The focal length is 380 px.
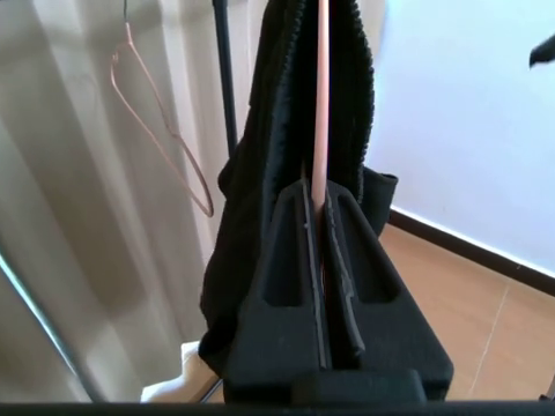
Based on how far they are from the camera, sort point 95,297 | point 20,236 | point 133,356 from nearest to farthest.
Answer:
point 20,236 → point 95,297 → point 133,356

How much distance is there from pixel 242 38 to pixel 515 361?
1.324 metres

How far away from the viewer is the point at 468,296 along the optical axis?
145.7 centimetres

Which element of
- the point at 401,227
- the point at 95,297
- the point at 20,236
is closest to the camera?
the point at 20,236

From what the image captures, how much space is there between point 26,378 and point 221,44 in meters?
0.787

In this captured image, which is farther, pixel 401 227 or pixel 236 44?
pixel 401 227

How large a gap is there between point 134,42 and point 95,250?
0.437 meters

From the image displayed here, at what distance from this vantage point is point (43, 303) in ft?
2.478

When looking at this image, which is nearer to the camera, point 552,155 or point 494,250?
point 552,155

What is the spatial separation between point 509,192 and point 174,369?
4.389 feet

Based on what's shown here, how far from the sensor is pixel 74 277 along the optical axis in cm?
80.0

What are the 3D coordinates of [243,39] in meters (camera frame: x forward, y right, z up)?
(0.902, -0.082, 0.404)

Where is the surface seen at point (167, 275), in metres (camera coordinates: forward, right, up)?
(1.033, -0.301, -0.185)

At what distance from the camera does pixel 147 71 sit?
2.479 feet

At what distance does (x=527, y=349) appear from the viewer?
1267 millimetres

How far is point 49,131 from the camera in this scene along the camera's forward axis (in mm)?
653

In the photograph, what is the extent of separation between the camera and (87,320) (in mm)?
867

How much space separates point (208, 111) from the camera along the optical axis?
91.5cm

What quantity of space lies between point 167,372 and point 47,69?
95.8 cm

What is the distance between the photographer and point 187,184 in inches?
37.41

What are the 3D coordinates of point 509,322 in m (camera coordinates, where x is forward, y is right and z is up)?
(1.356, 0.857, -0.426)

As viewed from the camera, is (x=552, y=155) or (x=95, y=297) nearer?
(x=95, y=297)

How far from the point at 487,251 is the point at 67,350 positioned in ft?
4.930
